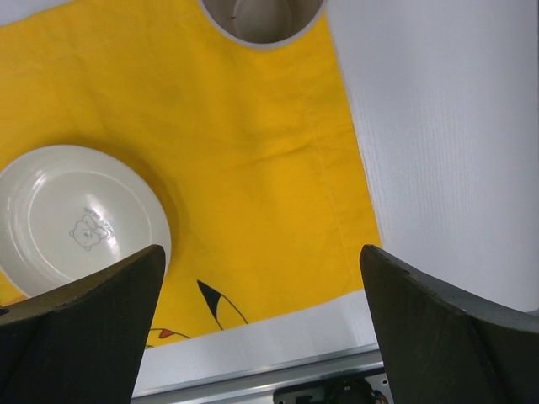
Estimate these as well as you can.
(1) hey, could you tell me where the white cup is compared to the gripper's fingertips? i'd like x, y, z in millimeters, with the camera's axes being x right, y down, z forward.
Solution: -7, -196, 171
